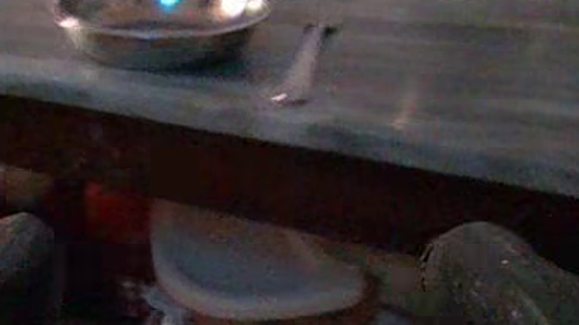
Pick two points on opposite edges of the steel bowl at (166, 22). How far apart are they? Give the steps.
Real span ≈ 12.2 cm
Edge pixels: (63, 27), (264, 18)
Span in the image = sqrt((264 - 63)^2 + (27 - 18)^2) = 201 px
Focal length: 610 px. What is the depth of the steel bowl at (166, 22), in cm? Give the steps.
Distance from the camera = focal length * real span / span in the image = 610 * 12.2 / 201 = 37.0 cm
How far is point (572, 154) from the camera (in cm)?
29.4
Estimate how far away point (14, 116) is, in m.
0.38
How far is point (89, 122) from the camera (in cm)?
36.5
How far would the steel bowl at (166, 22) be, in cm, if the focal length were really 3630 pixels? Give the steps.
Distance from the camera = focal length * real span / span in the image = 3630 * 12.2 / 201 = 220.3 cm
